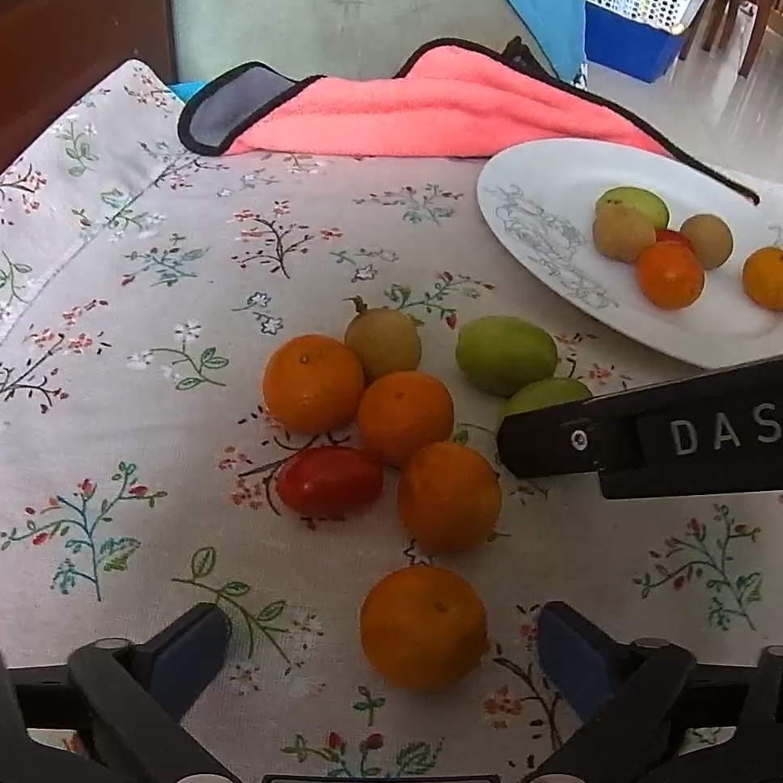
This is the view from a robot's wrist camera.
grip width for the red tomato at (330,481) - 0.9 inches
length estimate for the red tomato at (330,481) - 1.2 inches
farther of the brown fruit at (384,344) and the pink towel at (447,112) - The pink towel
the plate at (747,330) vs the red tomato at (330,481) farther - The plate
